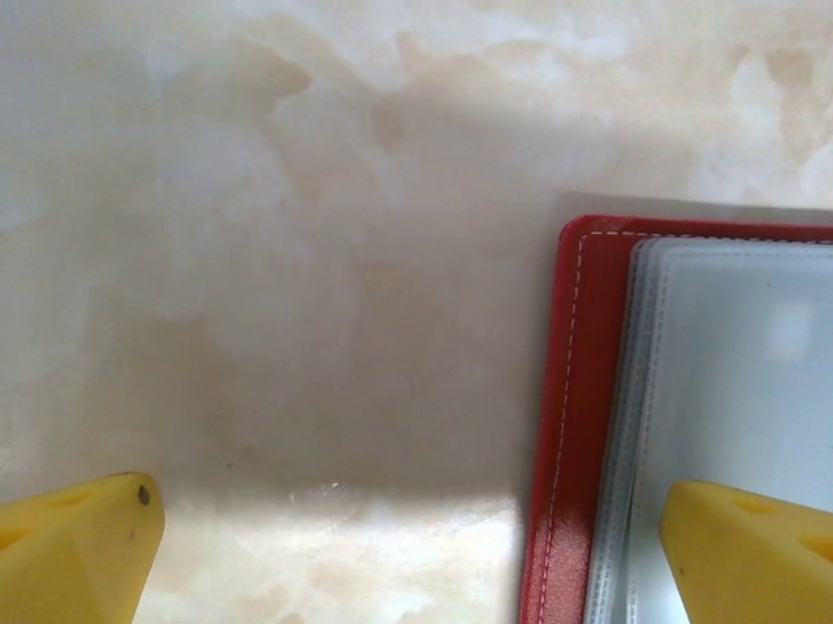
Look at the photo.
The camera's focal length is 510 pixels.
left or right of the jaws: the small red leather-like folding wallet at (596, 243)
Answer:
Easy: right.
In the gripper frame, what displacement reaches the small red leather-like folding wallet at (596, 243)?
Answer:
The gripper should go 3.4 cm to the right, 4.3 cm up and 2.1 cm forward.
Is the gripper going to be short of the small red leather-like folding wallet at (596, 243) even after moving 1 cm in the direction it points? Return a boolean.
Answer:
true
